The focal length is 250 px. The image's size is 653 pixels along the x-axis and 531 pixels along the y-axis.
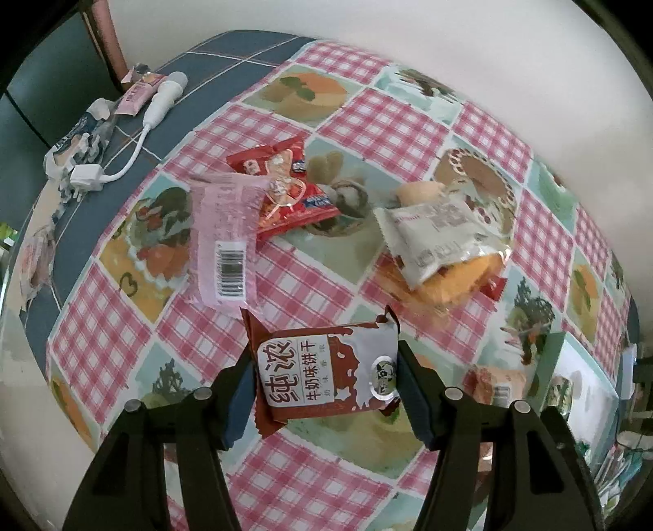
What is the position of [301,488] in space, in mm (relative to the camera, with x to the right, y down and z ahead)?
(-19, 170, 152)

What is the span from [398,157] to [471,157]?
0.11 m

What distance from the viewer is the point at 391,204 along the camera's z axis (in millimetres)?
220

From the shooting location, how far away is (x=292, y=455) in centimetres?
16.1

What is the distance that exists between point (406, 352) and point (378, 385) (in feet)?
0.06

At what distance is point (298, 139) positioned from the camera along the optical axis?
19.5cm

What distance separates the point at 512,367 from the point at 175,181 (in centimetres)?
39.2

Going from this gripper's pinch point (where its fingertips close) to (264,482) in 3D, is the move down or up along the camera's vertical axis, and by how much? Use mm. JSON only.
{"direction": "down", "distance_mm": 129}

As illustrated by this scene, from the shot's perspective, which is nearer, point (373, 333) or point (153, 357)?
point (373, 333)

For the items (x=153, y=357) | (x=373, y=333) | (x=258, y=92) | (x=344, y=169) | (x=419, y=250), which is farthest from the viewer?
(x=258, y=92)

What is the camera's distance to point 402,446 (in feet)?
0.55

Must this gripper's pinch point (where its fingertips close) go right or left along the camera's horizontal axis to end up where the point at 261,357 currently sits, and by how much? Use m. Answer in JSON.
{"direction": "left", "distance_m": 0.027}

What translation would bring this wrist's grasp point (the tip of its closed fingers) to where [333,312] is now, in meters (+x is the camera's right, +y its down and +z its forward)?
(0.006, -0.010, 0.062)

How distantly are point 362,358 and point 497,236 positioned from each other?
22.1 cm

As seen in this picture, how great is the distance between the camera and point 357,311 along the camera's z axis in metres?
0.19

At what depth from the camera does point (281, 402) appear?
0.327 feet

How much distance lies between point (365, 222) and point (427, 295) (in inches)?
3.41

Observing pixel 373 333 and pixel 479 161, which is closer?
pixel 373 333

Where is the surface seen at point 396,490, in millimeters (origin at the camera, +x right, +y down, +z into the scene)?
(62, 183, 156)

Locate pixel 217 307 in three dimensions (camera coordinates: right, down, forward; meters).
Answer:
(-0.078, 0.019, 0.170)

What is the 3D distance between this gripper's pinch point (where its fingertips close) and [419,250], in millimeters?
82

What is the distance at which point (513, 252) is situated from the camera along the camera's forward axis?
0.716ft

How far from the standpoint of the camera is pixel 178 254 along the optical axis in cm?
19.5

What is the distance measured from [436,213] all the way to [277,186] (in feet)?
0.38

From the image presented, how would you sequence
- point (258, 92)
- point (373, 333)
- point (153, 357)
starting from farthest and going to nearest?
point (258, 92) > point (153, 357) > point (373, 333)

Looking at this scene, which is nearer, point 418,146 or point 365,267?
point 365,267

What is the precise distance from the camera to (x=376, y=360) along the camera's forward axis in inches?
4.09
